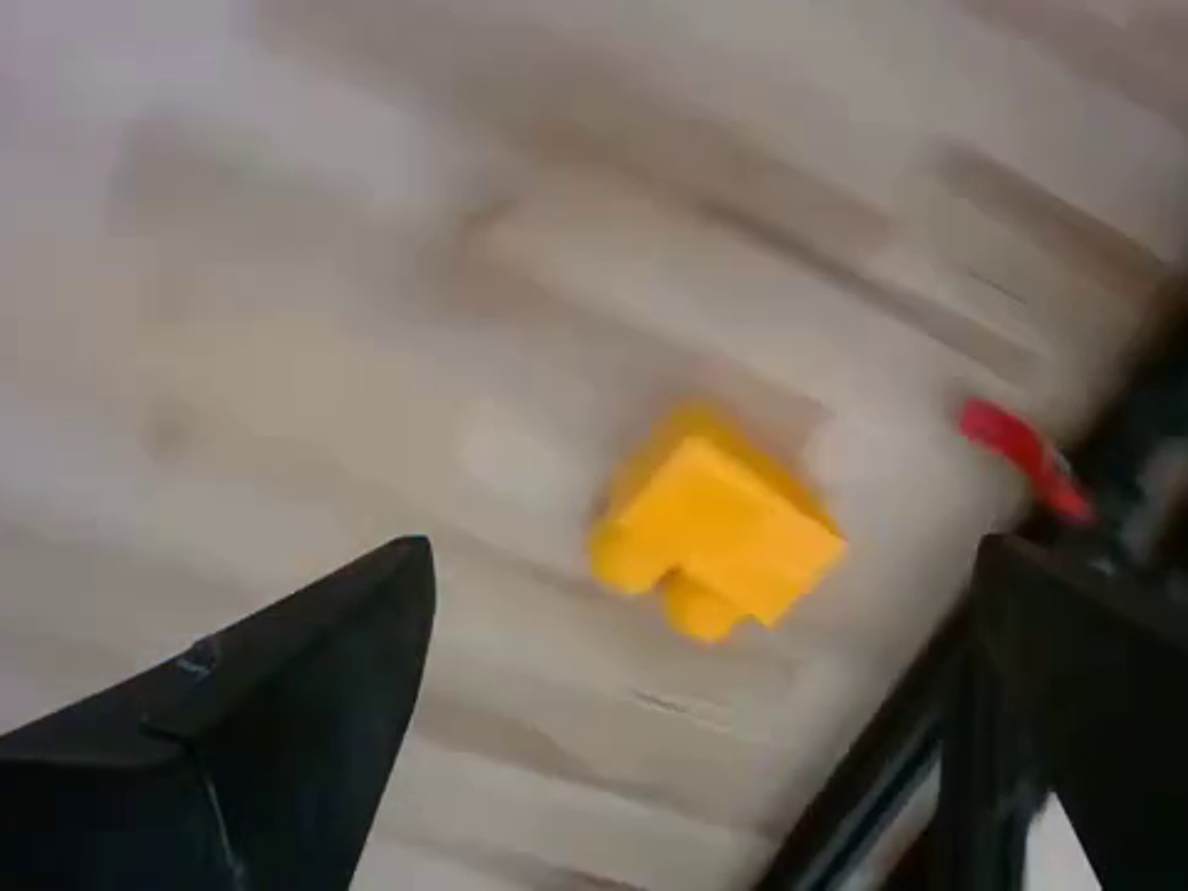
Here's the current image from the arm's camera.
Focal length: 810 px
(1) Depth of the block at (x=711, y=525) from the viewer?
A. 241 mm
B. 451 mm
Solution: A.
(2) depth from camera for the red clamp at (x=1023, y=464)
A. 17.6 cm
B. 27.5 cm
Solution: B.
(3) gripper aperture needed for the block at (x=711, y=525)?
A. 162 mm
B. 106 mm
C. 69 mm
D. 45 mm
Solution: C.
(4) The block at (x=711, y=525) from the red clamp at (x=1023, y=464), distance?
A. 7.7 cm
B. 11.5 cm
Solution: B.
